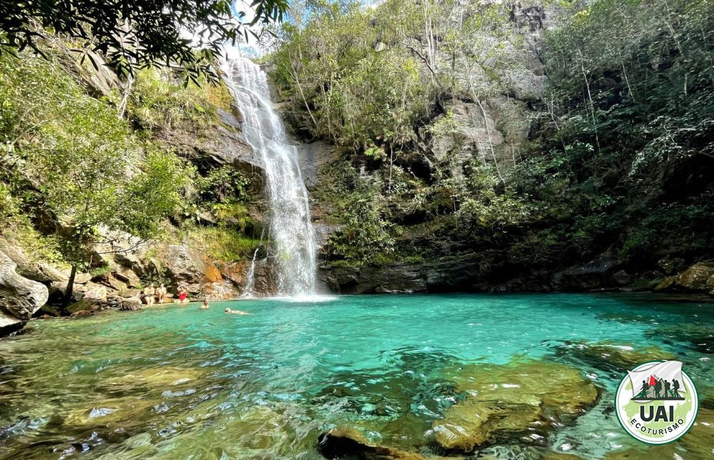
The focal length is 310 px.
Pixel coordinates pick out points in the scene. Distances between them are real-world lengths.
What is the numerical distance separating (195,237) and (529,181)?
1734cm

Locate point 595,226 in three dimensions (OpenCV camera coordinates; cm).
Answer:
(1011, -14, 1324)

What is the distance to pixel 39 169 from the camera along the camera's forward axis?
937 cm

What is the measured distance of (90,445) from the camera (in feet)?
8.59

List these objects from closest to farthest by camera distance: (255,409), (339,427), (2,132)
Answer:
1. (339,427)
2. (255,409)
3. (2,132)

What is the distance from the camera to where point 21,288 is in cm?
587

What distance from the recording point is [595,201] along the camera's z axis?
13.6m

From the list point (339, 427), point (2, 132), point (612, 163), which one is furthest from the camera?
point (612, 163)

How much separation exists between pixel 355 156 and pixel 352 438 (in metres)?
18.9

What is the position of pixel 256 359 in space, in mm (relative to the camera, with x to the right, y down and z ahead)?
(-1647, 2128, 5121)

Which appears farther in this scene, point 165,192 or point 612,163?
point 612,163

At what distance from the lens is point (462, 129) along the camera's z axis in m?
19.2

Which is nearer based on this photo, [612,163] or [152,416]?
[152,416]

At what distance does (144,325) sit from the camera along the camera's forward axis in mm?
8031

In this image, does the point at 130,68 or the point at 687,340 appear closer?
the point at 130,68

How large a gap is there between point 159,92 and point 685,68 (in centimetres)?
2467

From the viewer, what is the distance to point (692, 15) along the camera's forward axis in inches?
504

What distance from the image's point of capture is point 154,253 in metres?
13.6

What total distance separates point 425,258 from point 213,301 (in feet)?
33.8

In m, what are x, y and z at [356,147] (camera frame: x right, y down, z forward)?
(-0.02, -5.33, 20.16)

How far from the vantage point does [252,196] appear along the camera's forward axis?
18359mm

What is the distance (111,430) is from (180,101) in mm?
19831

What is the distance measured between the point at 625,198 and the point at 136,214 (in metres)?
18.9
